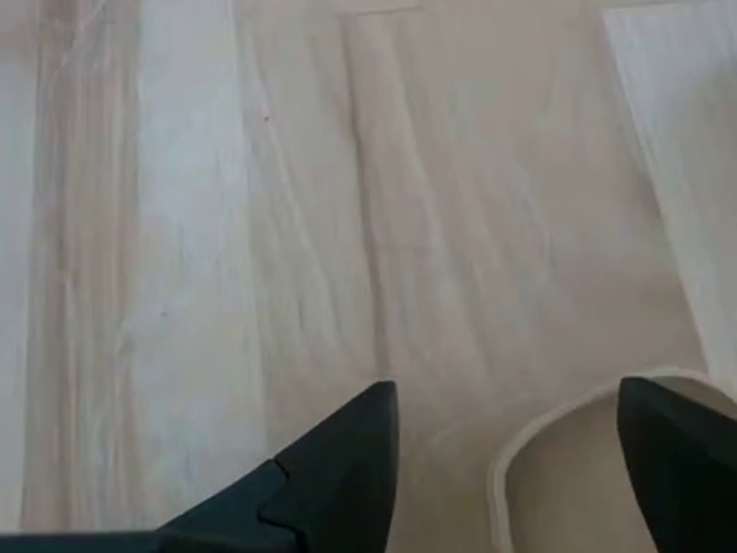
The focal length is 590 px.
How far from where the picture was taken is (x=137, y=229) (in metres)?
0.138

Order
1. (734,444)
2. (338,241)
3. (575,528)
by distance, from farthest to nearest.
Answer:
1. (338,241)
2. (575,528)
3. (734,444)

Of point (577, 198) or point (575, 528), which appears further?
point (577, 198)

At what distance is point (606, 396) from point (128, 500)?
0.100 metres

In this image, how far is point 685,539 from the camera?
0.247ft

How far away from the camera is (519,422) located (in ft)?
0.399

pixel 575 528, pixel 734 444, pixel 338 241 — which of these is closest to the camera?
pixel 734 444

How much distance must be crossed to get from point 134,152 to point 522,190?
3.55 inches

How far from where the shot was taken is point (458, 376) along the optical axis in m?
0.125

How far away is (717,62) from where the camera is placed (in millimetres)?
147

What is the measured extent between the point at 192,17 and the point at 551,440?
13.3 centimetres

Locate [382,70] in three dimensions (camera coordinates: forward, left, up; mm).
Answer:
(149, -4, 51)

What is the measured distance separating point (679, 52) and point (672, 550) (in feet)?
0.419

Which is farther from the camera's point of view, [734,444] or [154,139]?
[154,139]

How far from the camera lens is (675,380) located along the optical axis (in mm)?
122

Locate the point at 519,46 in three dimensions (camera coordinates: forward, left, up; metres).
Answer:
(0.150, -0.039, 0.059)

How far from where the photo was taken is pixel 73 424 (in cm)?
12.6

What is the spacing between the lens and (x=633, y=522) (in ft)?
0.374

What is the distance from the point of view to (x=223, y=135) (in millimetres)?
145

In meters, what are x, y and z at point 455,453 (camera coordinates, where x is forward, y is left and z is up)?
(0.120, -0.018, -0.037)

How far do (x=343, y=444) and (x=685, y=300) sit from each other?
0.093 metres

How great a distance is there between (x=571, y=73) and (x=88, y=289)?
0.125 metres
